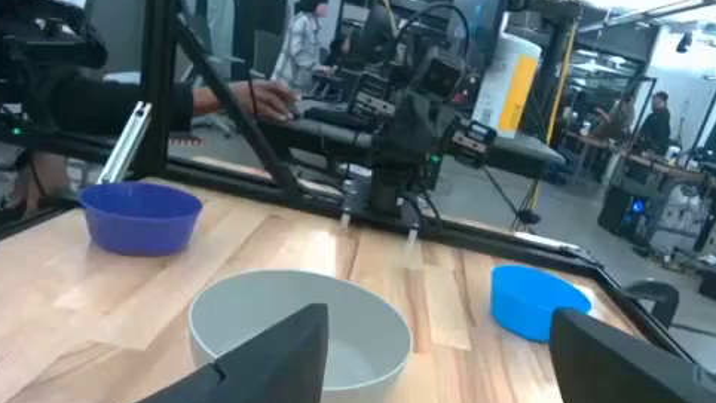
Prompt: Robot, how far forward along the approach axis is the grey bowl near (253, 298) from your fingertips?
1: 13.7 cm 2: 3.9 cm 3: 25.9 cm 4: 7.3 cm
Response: 3: 25.9 cm

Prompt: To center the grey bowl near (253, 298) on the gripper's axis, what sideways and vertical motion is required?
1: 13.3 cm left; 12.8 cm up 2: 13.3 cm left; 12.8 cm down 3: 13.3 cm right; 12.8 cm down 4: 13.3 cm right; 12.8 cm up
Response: 2: 13.3 cm left; 12.8 cm down

